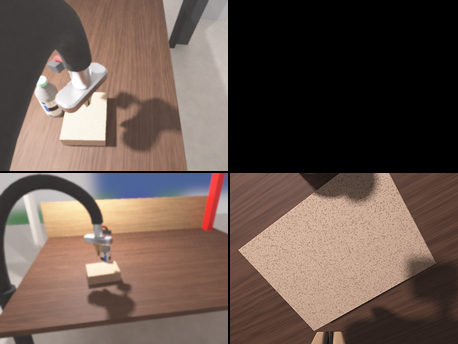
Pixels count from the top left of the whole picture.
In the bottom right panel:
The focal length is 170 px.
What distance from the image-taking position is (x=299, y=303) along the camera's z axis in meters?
0.207

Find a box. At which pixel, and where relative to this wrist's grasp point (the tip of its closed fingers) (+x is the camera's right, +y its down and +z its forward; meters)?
(340, 247), offset (0.006, -0.063, 0.069)

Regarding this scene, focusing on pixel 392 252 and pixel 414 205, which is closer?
pixel 392 252

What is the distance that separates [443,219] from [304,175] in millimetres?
187

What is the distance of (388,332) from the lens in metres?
0.289

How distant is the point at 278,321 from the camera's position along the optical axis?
28.1 centimetres

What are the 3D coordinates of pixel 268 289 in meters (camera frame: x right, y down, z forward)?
(-0.117, 0.049, 0.260)

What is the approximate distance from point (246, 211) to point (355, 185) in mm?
150

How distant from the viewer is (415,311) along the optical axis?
0.897 ft

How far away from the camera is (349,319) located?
0.280m

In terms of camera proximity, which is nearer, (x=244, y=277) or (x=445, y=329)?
(x=244, y=277)

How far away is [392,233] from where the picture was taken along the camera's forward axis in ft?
0.578

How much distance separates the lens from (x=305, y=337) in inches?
11.53

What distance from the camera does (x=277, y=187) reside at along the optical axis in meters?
0.209

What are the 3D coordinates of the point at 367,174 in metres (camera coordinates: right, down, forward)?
(0.022, -0.078, 0.157)

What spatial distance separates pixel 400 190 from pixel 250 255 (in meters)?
0.194

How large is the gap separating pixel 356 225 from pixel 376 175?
0.050 meters

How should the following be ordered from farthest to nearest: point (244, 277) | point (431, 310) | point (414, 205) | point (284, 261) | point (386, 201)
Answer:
point (431, 310) → point (244, 277) → point (414, 205) → point (284, 261) → point (386, 201)
